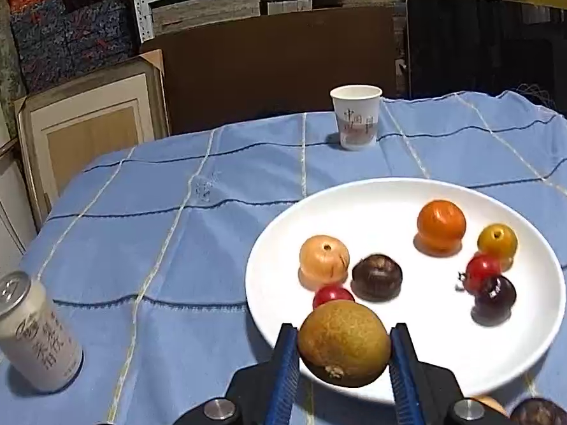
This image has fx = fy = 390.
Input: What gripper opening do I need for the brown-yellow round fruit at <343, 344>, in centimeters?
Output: 2.8 centimeters
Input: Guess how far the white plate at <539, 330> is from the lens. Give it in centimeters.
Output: 25.1 centimeters
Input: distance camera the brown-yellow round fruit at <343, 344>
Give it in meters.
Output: 0.109 meters
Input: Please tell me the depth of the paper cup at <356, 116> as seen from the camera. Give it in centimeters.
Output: 52.2 centimeters
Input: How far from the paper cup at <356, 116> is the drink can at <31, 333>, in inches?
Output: 18.1 inches
